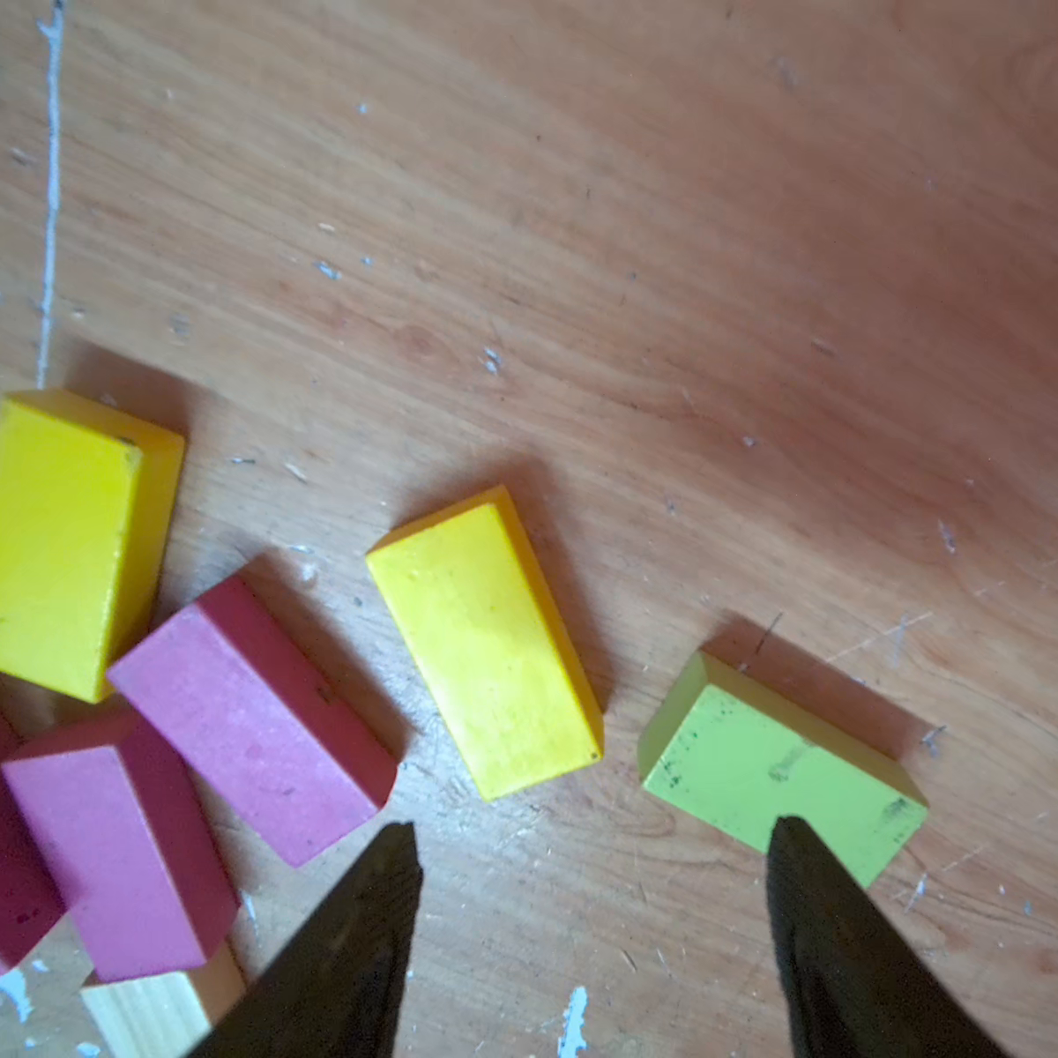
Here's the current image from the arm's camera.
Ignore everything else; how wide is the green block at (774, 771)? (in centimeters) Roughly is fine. 3 centimeters
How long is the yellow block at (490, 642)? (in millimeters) 62 millimeters
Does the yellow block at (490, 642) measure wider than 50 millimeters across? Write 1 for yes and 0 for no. 0
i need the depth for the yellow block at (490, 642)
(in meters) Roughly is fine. 0.13 meters
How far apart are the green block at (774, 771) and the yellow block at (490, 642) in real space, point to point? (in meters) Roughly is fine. 0.07 meters
